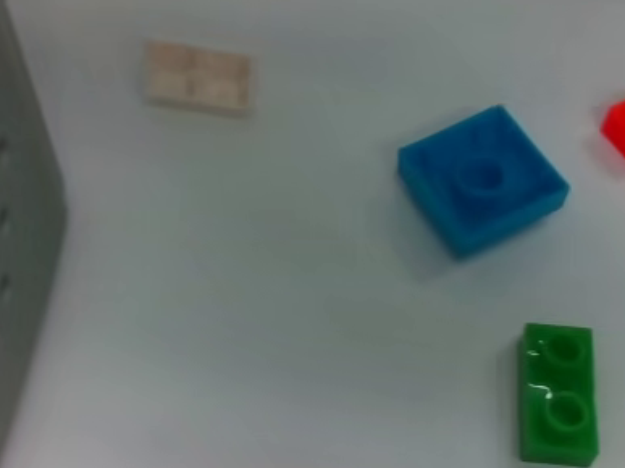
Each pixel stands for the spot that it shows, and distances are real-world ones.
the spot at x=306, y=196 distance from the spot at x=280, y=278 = 1.0 inches
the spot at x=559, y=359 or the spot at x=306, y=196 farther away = the spot at x=306, y=196
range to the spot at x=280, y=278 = 9.9 inches
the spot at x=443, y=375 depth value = 9.4 inches
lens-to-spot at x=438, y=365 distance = 9.4 inches
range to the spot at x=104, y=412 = 9.2 inches
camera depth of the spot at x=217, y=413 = 9.2 inches
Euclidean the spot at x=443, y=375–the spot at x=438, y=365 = 0.1 inches
